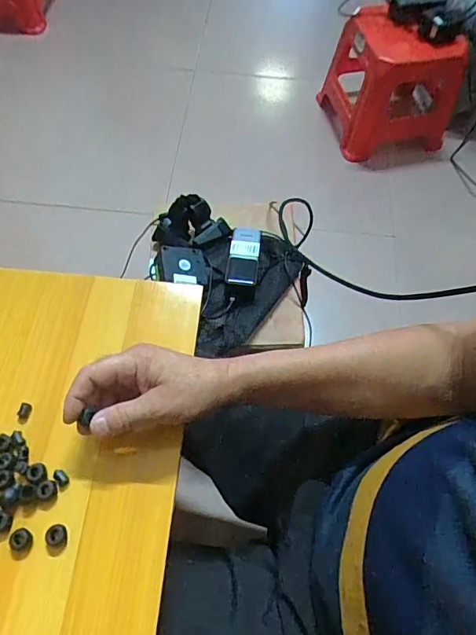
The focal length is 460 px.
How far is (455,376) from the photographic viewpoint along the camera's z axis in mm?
410

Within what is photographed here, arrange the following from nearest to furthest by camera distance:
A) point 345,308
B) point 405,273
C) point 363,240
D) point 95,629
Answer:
point 95,629 < point 345,308 < point 363,240 < point 405,273

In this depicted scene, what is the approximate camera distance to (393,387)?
1.385ft

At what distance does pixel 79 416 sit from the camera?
0.394 metres

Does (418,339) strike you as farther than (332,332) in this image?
No

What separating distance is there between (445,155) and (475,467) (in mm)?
1434

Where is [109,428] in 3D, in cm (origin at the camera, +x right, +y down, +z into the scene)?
(-10.9, 9.5, 38.8)

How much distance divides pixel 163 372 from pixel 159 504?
4.92 inches

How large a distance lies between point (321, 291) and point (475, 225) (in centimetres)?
81.4

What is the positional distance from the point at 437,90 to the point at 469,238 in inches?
22.96

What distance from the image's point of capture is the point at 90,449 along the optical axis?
43.3 centimetres

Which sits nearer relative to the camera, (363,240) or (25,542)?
(25,542)

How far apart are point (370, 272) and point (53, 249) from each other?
3.319 ft

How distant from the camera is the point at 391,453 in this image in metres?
0.417

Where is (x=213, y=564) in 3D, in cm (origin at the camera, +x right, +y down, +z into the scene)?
(-2.7, 27.0, 49.8)

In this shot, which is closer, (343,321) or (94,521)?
(94,521)

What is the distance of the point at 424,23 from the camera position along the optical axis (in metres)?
1.305

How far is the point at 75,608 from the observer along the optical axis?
38.3cm

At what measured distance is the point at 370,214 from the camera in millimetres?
1331

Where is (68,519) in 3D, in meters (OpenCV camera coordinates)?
(-0.151, 0.179, 0.406)

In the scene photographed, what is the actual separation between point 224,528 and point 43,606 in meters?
0.563

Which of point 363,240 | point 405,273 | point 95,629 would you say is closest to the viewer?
point 95,629

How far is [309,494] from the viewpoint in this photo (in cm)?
46.9
